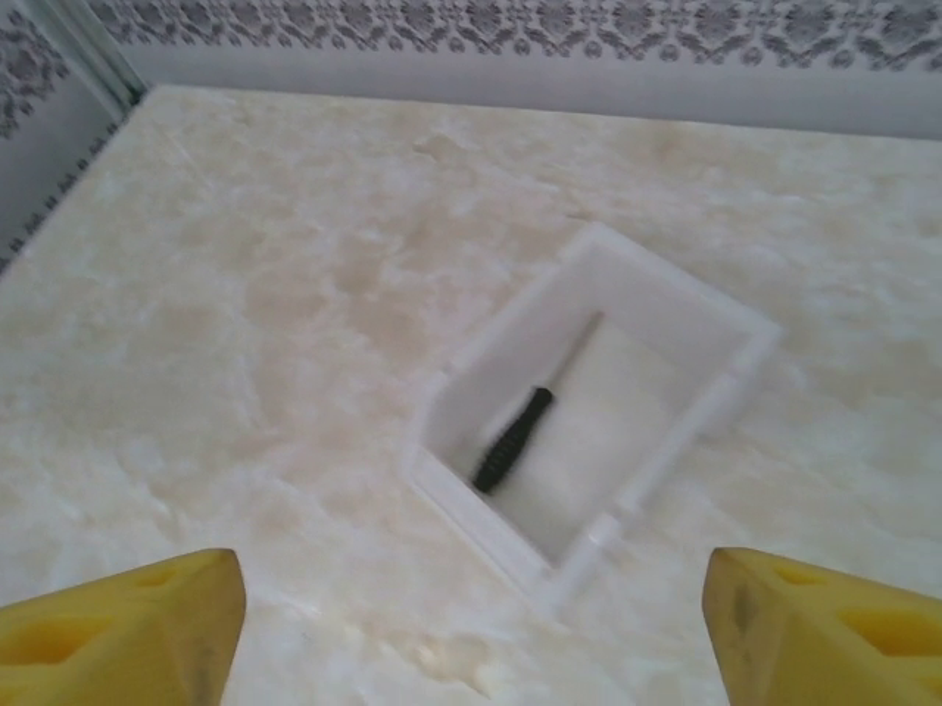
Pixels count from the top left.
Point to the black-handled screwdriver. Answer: <511, 443>
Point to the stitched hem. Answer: not visible
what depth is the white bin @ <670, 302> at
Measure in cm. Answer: about 32.3 cm
